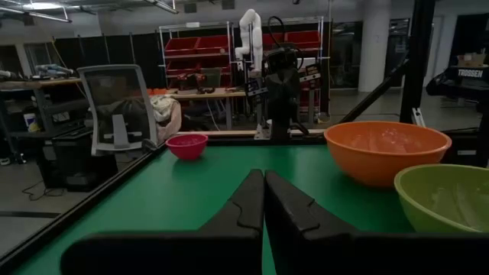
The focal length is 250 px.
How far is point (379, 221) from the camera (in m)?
0.379
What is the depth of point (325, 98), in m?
3.552
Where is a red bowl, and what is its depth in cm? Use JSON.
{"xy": [186, 145], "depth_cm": 65.6}
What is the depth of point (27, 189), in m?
2.340
